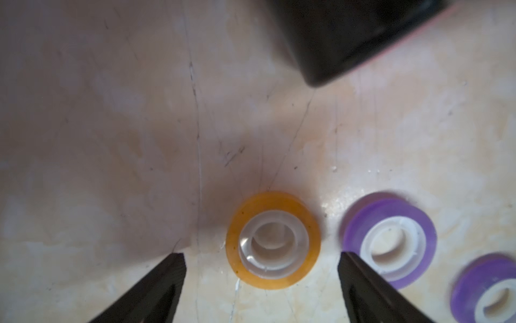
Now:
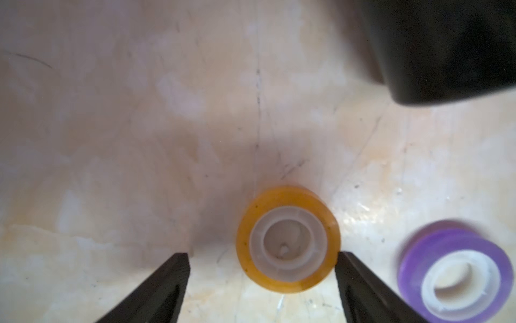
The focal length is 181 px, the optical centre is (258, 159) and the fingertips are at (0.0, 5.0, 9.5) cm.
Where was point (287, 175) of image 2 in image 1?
[230, 162]
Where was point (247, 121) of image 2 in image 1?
[186, 113]
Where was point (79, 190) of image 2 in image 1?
[21, 194]
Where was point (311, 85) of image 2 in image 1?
[243, 74]
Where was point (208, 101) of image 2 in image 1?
[144, 96]
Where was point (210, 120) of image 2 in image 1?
[149, 115]
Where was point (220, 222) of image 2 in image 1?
[171, 212]
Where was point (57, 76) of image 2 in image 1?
out of view
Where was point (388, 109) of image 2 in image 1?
[316, 93]
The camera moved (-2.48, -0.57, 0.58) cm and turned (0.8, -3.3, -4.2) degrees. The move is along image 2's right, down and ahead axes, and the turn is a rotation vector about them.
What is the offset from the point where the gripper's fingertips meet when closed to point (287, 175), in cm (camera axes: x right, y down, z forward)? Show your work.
In image 1: (230, 162)
Lens distortion: small
Without the rotation = (230, 162) rotated by (-0.8, 3.3, 4.2) degrees = (240, 163)
Disparity in x = 240 - 287 = -47 px
Pixels from centre = 240 - 258 = -18 px
Depth = (focal length · move right - pixels from centre · move ahead) / disparity = (181 · (-2.48) - (-18) · 0.58) / (-47) = (-448.88 - (-10.44)) / (-47) = -438.44 / (-47) = 9.3 cm
Right of the camera = (x - centre x) · depth / focal length = (287 - 258) · 9.3 / 181 = 1.5 cm
Down from the camera = (y - centre y) · depth / focal length = (175 - 159) · 9.3 / 181 = 0.8 cm
From the fingertips = (right, down, depth) - fingertips = (1.5, 0.8, 9.3) - (0.0, 5.0, 9.5) = (1.5, -4.2, -0.2) cm
Between the fingers? no
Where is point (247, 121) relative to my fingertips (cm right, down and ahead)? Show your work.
In image 1: (186, 113)
Lens distortion: small
Without the rotation = (186, 113) rotated by (-0.8, 3.3, 4.2) degrees = (201, 112)
Disparity in x = 201 - 247 = -46 px
Pixels from centre = 201 - 258 = -57 px
Depth = (focal length · move right - pixels from centre · move ahead) / disparity = (181 · (-2.48) - (-57) · 0.58) / (-46) = (-448.88 - (-33.06)) / (-46) = -415.82 / (-46) = 9.0 cm
Right of the camera = (x - centre x) · depth / focal length = (247 - 258) · 9.0 / 181 = -0.5 cm
Down from the camera = (y - centre y) · depth / focal length = (121 - 159) · 9.0 / 181 = -1.9 cm
From the fingertips = (right, down, depth) - fingertips = (-0.5, -1.9, 9.0) - (0.0, 5.0, 9.5) = (-0.5, -6.9, -0.5) cm
Between the fingers? no
